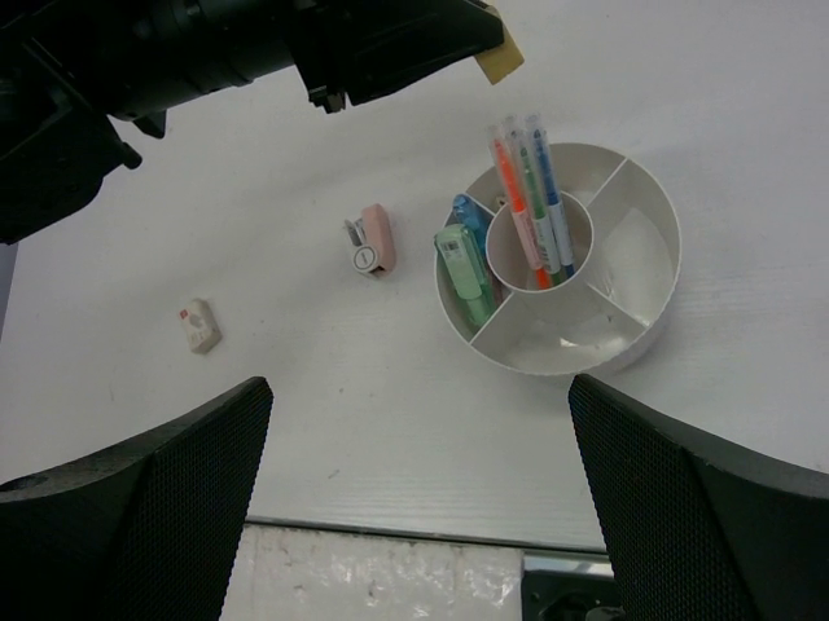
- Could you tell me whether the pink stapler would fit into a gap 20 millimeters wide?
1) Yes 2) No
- 2) No
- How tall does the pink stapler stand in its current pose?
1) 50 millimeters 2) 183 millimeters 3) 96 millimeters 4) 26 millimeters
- 4) 26 millimeters
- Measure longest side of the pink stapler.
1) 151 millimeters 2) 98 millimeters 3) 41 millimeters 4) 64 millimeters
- 4) 64 millimeters
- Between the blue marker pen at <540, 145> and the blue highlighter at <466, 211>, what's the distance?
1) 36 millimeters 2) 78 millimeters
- 2) 78 millimeters
